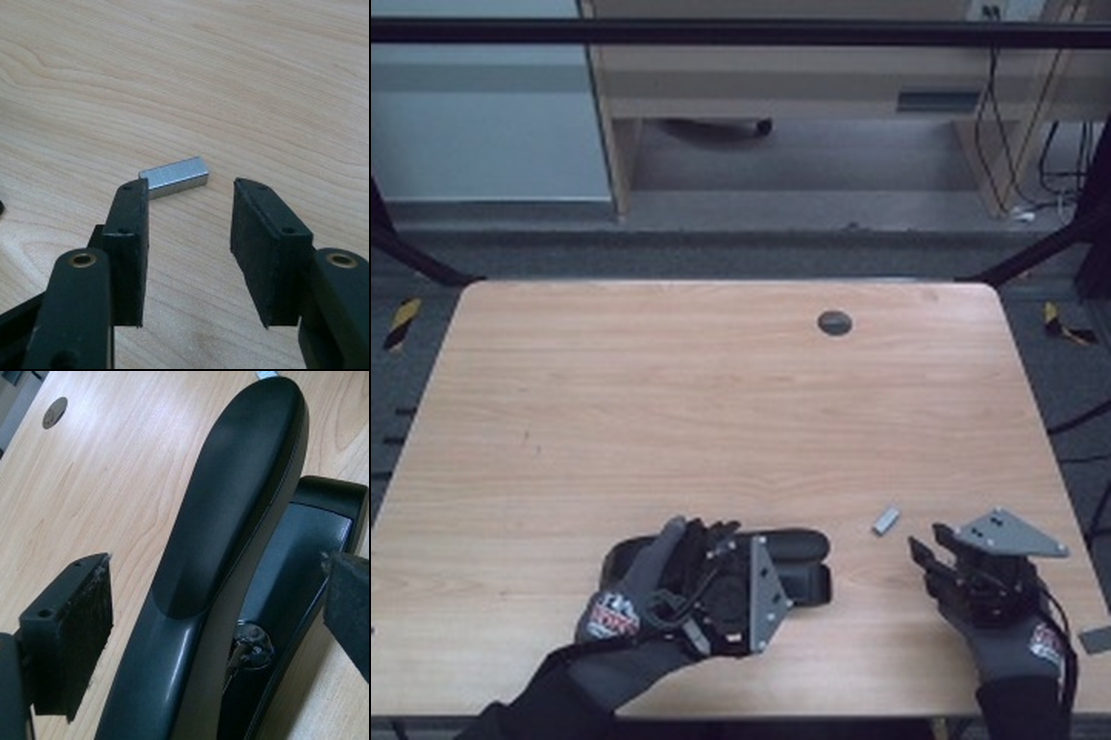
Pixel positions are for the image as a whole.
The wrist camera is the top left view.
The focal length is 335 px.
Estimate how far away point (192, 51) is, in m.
0.258
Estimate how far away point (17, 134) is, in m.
0.201
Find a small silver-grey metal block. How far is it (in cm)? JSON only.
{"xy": [173, 176], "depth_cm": 17.3}
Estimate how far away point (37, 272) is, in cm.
15.1
